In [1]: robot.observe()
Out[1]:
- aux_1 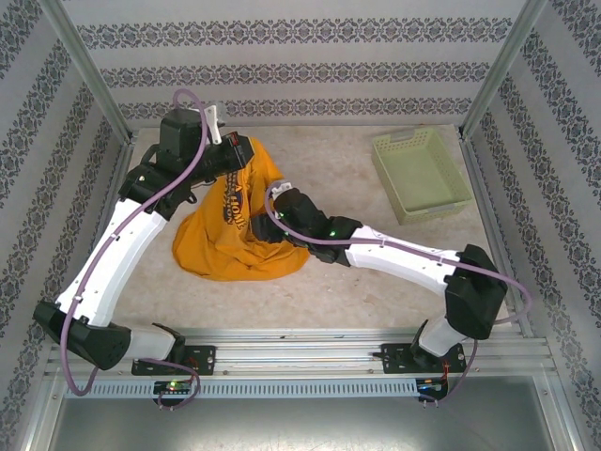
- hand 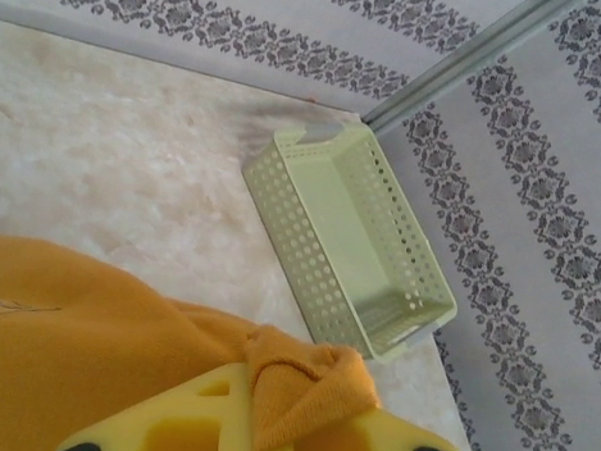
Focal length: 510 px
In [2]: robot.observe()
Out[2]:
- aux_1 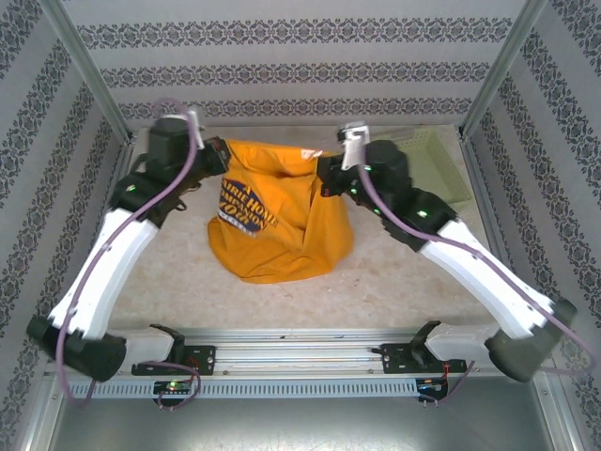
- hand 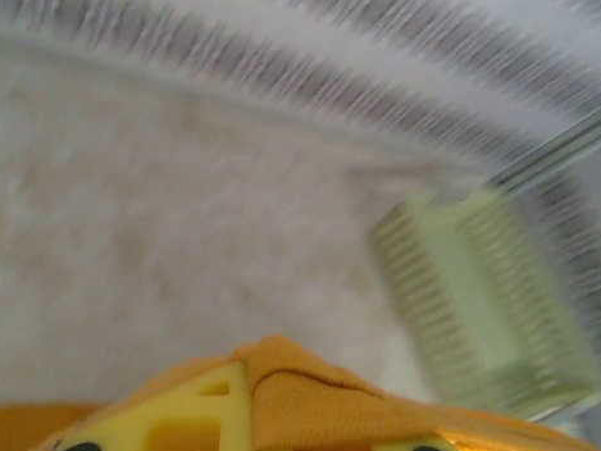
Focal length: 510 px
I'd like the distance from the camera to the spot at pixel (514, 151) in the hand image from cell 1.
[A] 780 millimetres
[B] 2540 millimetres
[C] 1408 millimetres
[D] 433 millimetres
A

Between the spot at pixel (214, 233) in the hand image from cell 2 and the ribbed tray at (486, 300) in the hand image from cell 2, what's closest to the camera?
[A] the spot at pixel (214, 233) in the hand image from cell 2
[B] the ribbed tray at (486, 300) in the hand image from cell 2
A

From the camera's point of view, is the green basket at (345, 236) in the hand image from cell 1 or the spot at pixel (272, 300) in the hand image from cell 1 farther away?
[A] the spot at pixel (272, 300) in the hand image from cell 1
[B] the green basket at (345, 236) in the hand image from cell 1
B

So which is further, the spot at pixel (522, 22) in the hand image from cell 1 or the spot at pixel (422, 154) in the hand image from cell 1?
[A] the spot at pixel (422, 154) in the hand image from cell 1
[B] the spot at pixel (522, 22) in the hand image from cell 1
A

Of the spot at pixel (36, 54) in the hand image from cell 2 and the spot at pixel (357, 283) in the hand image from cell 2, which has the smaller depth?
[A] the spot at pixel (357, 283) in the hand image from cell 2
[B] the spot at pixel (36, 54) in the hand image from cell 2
B

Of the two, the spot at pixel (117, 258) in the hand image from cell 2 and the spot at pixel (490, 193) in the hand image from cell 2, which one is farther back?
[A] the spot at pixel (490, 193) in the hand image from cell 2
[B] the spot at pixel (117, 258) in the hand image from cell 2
A

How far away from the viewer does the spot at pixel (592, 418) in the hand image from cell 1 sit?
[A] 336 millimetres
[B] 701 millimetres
B

